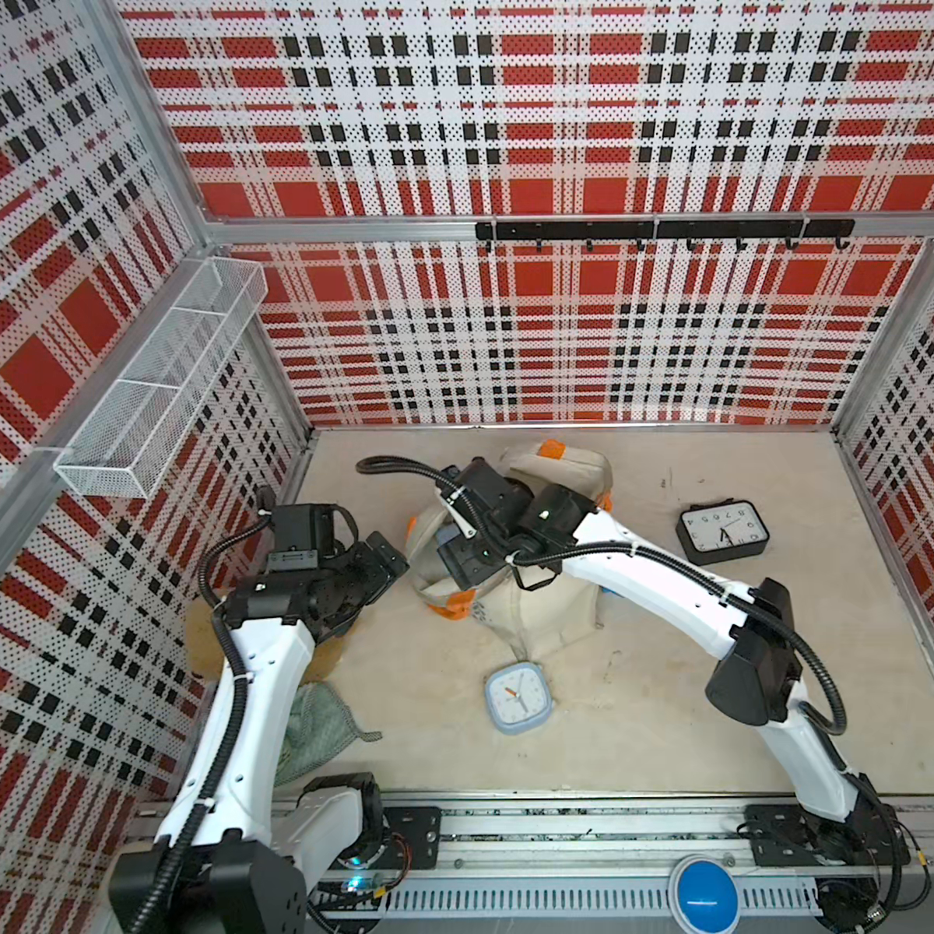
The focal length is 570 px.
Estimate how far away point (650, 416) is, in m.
1.271
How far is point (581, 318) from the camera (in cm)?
108.5
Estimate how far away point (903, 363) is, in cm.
107.1
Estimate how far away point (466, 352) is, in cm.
114.3
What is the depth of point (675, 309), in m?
1.068
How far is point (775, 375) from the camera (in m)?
1.191
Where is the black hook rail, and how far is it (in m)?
(689, 229), 0.886 m
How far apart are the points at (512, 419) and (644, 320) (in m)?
0.372
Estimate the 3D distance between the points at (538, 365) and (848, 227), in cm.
58.3
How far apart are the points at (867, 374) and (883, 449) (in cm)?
15.2
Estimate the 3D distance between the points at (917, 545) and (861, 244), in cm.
53.9
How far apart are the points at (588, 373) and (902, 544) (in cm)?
68.9
